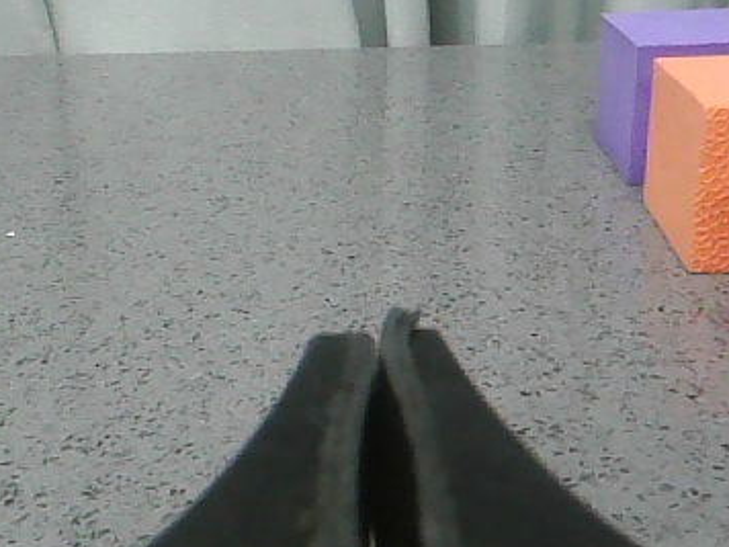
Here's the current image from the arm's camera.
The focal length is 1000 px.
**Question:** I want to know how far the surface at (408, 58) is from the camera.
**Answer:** The surface at (408, 58) sits about 61.1 cm away.

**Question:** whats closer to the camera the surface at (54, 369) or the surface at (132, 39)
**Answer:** The surface at (54, 369), by the look of it.

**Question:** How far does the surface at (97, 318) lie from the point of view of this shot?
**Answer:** It's 33.4 cm away.

